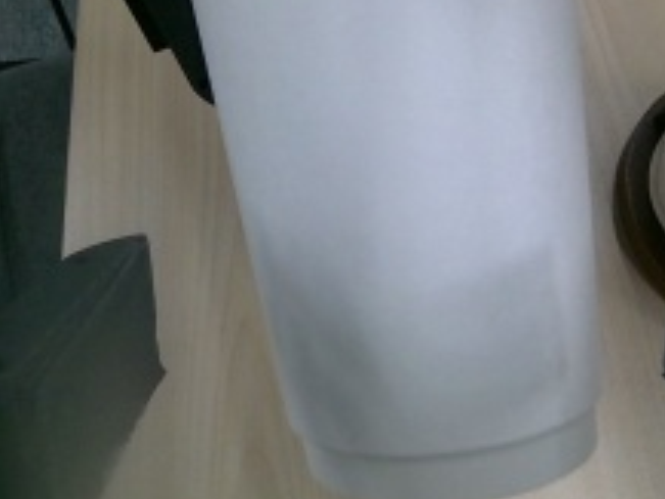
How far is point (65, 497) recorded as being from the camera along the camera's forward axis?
0.224ft

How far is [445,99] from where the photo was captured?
10.2 centimetres

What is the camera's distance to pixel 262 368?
0.782 ft

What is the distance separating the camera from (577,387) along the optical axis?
0.116 metres

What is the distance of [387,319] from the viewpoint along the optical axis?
110 millimetres

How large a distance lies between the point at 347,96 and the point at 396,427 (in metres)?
0.056

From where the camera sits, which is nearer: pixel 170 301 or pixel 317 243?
pixel 317 243

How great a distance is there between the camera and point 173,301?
0.816ft

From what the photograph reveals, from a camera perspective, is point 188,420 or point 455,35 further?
point 188,420

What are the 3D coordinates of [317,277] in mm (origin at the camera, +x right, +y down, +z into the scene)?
(-3, 5, 114)

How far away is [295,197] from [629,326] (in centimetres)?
16.6

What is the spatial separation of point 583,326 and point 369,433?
0.139 ft

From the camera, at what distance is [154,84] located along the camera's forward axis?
279 mm

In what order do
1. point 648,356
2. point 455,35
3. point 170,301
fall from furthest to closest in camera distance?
1. point 170,301
2. point 648,356
3. point 455,35

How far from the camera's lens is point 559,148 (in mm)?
111

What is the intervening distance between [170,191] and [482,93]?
182 millimetres

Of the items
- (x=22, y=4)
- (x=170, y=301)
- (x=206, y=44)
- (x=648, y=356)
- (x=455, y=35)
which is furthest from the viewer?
(x=22, y=4)

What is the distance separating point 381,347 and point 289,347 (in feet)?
0.067

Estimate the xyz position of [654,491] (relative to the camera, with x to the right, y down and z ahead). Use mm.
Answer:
(105, 79, 215)

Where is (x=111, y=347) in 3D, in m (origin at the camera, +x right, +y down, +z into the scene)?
(-0.026, 0.012, 0.080)

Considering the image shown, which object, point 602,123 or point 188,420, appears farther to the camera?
point 602,123

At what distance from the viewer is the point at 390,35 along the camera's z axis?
10.1cm

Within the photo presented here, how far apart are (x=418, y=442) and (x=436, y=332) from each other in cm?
2.0
